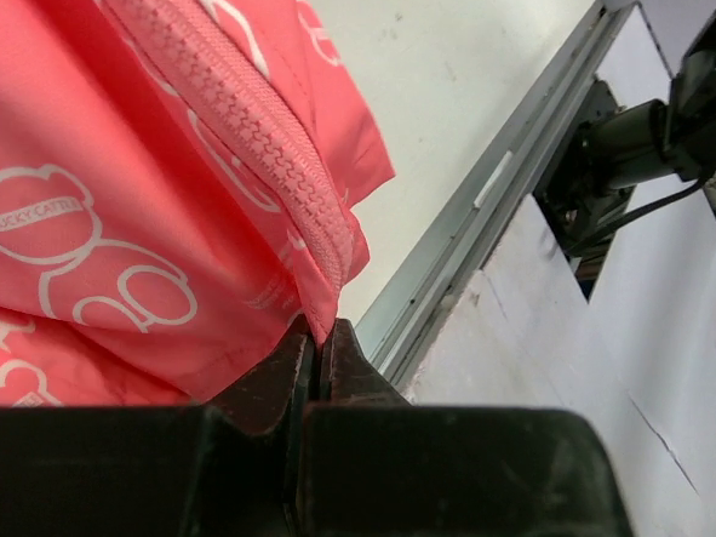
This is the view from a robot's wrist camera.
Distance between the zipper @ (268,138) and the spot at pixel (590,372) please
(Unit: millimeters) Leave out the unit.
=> 379
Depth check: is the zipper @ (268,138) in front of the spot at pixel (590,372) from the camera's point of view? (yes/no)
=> yes
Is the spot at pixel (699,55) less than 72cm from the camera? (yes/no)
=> yes
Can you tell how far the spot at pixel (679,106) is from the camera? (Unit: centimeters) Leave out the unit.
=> 34.0
